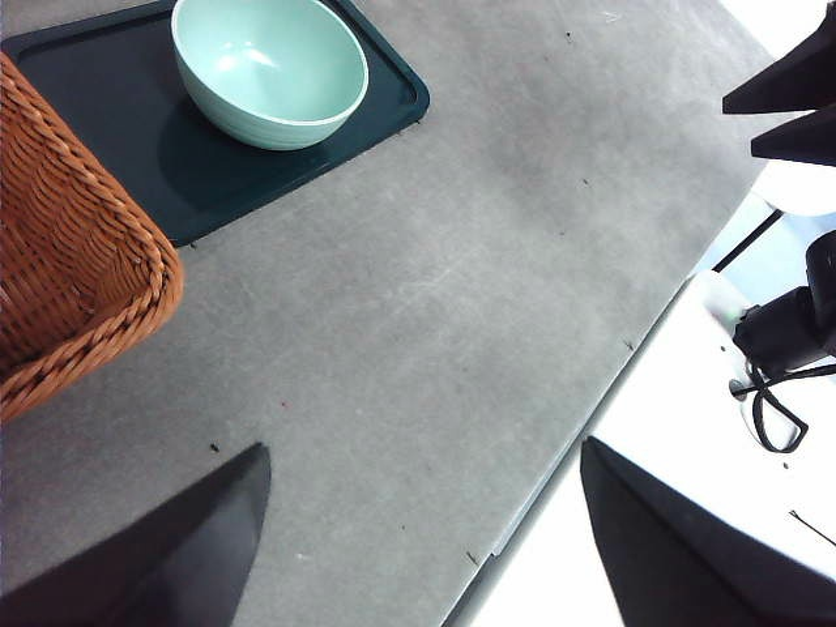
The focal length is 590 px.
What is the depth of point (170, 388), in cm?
31.9
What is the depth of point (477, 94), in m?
0.531
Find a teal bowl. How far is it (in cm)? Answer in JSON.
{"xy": [274, 71], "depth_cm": 43.2}
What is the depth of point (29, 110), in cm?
28.4
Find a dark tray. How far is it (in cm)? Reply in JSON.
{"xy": [106, 71], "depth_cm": 38.0}
